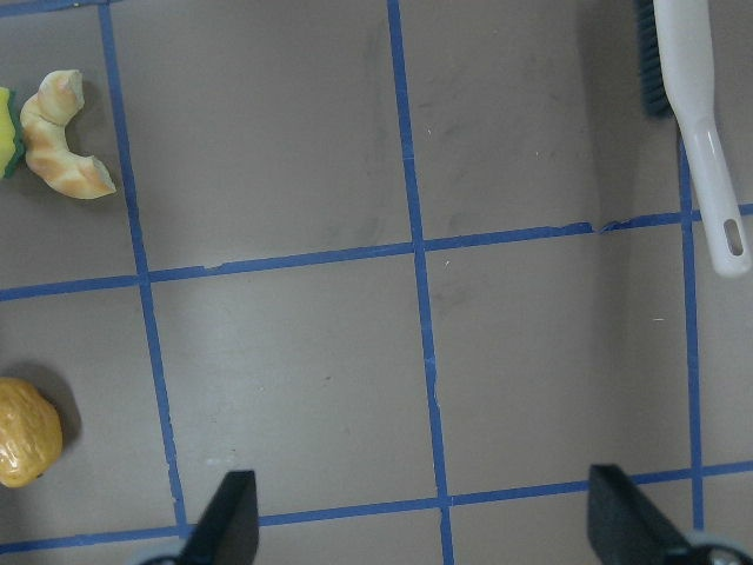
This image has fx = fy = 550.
(1) Please state the horizontal and vertical adjustment that aligns the gripper's axis with the handle. Answer in a sentence.
Solution: The sideways and vertical offset from the gripper's axis to the handle is 240 mm right and 85 mm up.
(2) how much further forward from the jaw tips to the handle
Answer in a sentence.
Solution: Depth-wise, along the approach, the handle lies in front of the fingers by 257 mm.
